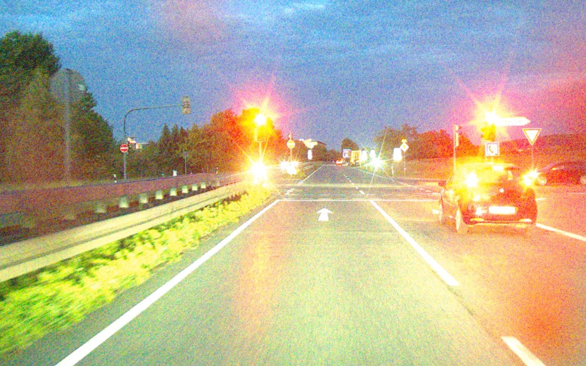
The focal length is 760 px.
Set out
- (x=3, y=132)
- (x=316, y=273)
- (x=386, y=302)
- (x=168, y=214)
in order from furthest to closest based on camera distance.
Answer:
(x=3, y=132) > (x=168, y=214) > (x=316, y=273) > (x=386, y=302)

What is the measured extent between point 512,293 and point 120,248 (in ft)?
18.0

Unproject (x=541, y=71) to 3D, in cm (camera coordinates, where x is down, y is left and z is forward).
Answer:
(-490, -1140, 3409)

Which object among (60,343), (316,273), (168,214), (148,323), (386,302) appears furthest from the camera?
(168,214)

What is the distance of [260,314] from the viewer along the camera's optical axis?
768cm

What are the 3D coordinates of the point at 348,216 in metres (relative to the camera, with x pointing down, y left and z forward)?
(0.87, -1.52, 20.56)

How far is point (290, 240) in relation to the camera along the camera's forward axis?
14.6m

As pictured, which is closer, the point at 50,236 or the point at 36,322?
the point at 36,322

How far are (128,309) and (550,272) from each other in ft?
18.9

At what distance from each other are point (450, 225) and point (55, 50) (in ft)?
172

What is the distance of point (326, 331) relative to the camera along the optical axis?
6799 mm

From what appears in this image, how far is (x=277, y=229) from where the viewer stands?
1656 centimetres

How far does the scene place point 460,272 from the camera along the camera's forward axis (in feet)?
33.9

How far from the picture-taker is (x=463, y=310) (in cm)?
780

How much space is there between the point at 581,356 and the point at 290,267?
559cm

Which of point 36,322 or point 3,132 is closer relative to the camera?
point 36,322

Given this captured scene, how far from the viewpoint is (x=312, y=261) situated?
11.6m

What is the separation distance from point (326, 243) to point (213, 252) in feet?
7.62

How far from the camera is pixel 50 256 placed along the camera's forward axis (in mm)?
8069

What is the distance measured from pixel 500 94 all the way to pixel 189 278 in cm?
2710

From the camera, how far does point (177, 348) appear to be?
20.8 ft

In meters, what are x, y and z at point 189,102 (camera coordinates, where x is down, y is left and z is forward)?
(-6.11, 8.16, 60.76)

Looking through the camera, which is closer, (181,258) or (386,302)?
(386,302)
